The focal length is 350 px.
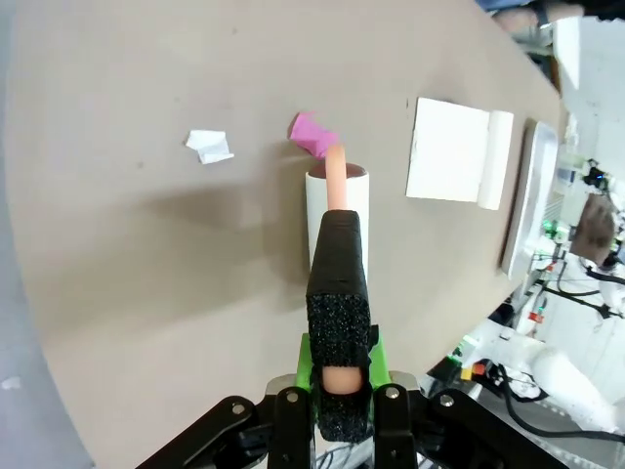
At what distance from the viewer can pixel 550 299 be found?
10.453 feet

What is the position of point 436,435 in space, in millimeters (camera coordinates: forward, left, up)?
(90, -37, -58)

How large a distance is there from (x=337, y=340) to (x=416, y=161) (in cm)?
27.8

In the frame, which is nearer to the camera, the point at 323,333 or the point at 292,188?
the point at 323,333

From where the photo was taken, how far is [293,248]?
0.27 meters

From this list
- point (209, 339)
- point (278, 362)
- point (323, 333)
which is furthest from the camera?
point (278, 362)

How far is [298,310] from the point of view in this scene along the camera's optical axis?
0.978 feet

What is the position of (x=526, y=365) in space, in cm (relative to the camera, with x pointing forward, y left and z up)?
(87.5, -63.4, -37.5)

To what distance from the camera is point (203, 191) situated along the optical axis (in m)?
0.21

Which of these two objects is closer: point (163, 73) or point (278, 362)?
point (163, 73)

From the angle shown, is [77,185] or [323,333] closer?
[323,333]

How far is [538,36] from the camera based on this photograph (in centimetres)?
98.2

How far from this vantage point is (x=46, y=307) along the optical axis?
0.16 meters

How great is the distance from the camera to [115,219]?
0.575 feet

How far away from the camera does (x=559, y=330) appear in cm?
312.3

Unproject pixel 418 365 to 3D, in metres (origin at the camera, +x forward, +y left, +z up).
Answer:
(0.539, -0.172, -0.207)

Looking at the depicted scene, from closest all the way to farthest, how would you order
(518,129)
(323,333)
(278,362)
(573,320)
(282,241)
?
1. (323,333)
2. (282,241)
3. (278,362)
4. (518,129)
5. (573,320)

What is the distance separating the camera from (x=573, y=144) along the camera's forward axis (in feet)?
6.26

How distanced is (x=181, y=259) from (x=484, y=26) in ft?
1.58

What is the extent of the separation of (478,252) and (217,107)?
52.2 cm

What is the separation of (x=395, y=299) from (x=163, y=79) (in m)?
0.34

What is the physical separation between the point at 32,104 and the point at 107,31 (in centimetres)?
5.3

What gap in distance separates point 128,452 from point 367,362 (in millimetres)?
232
